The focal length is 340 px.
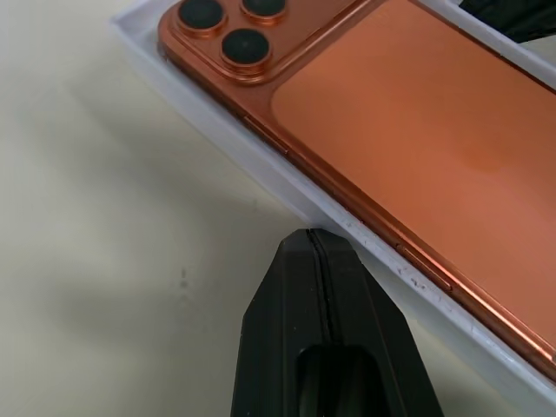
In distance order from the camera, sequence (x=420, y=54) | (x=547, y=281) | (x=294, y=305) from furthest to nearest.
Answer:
(x=420, y=54), (x=547, y=281), (x=294, y=305)

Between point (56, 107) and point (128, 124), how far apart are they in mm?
26

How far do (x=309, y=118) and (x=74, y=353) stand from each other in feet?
0.289

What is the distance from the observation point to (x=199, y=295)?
0.096 metres

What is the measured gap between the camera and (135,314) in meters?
0.093

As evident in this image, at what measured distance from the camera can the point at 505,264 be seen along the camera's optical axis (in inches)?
3.20

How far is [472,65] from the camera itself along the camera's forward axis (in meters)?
0.103

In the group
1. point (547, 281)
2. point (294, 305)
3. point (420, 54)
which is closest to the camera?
point (294, 305)

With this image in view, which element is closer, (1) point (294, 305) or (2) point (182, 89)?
(1) point (294, 305)

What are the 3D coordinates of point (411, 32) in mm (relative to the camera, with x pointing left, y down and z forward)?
(-41, -55, 105)

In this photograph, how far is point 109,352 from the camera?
90mm

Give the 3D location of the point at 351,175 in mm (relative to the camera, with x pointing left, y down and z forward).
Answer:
(-18, -9, 86)

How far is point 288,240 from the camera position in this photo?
3.23 inches

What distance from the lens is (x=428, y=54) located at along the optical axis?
103 millimetres

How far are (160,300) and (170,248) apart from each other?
15 mm

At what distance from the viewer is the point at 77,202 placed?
0.340 ft

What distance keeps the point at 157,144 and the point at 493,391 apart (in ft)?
0.397

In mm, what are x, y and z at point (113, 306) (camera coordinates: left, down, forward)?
(45, 27, 94)

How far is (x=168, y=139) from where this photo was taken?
0.112 m

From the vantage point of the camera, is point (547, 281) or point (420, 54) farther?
point (420, 54)

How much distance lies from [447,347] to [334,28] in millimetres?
97

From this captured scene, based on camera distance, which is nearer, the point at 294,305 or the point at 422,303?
the point at 294,305

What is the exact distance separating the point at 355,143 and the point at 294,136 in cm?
1.6
